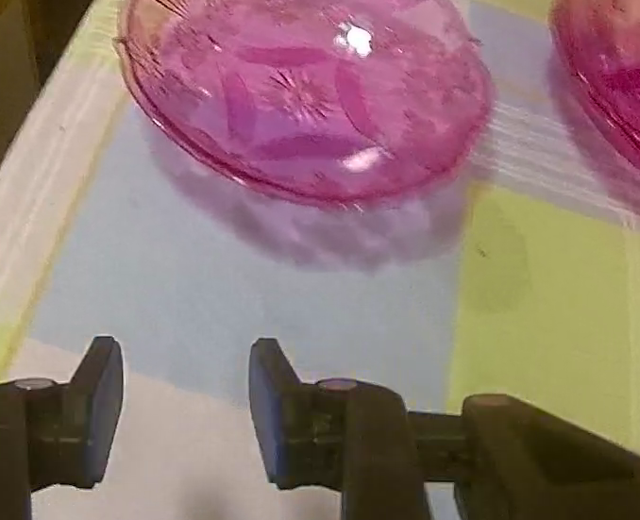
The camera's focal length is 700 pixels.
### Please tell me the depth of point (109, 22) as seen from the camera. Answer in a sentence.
It's roughly 0.356 metres from the lens.

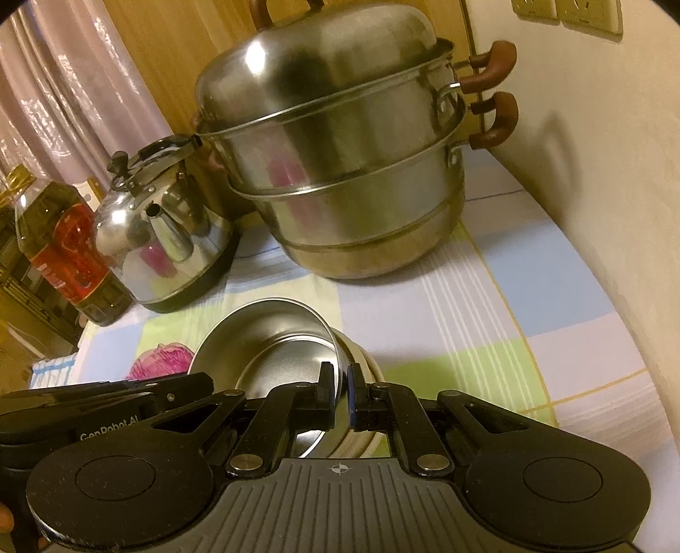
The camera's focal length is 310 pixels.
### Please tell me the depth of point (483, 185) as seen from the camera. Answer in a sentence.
It's roughly 0.416 metres from the lens.

